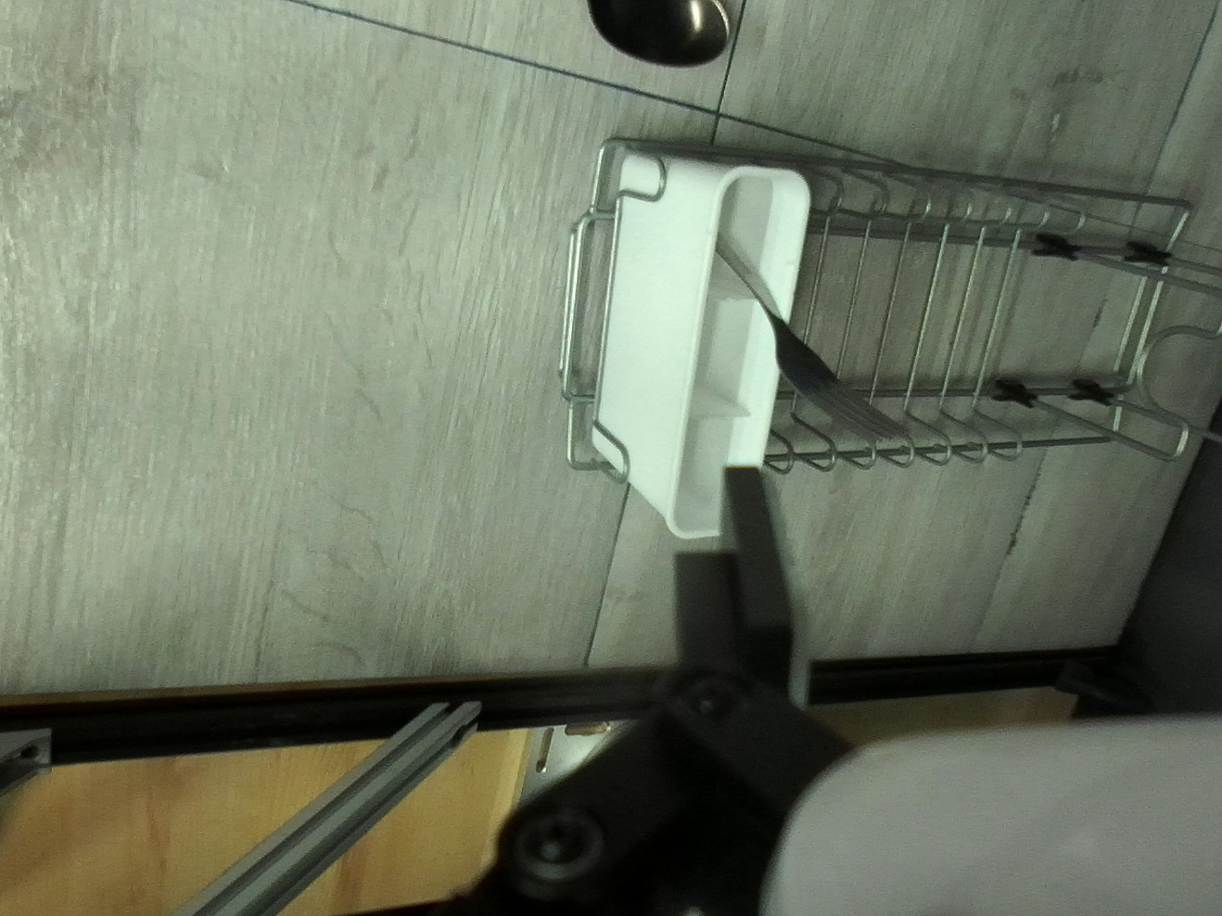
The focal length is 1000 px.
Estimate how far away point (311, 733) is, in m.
0.49
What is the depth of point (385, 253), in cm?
43.4
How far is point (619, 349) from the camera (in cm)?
46.5
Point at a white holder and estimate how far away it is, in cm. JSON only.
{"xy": [676, 348], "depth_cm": 40.9}
